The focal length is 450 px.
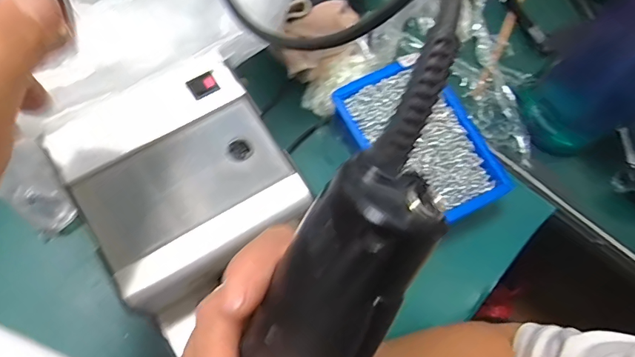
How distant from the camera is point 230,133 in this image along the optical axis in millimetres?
268

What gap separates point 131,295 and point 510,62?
43.4 centimetres

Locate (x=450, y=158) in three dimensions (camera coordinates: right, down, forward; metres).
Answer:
(0.111, -0.015, 0.397)

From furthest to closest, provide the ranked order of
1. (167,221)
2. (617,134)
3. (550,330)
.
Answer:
1. (617,134)
2. (550,330)
3. (167,221)

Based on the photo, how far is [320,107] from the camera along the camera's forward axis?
0.426 m

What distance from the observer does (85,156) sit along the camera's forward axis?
0.252 m

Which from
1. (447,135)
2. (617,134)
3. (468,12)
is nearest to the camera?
(447,135)

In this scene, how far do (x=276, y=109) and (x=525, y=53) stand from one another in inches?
10.61

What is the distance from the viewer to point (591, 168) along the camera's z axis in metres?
0.455

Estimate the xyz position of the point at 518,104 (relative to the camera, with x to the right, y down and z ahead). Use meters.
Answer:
(0.190, -0.069, 0.460)

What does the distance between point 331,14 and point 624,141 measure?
0.956 feet

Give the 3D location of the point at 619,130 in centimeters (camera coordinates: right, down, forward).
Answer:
(27.1, -4.1, 44.4)

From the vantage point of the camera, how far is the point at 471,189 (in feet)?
1.302

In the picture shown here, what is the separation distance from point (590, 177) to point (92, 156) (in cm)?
44.1

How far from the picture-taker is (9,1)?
0.491 feet

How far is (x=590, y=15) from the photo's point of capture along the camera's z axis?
0.530 metres

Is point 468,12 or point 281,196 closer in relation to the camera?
point 281,196

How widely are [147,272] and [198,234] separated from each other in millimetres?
36

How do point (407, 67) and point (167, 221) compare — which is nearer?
point (167, 221)

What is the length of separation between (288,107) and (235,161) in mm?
179

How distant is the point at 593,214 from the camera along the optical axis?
1.554 feet

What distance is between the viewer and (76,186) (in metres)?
0.245

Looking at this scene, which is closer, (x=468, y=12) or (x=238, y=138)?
(x=238, y=138)
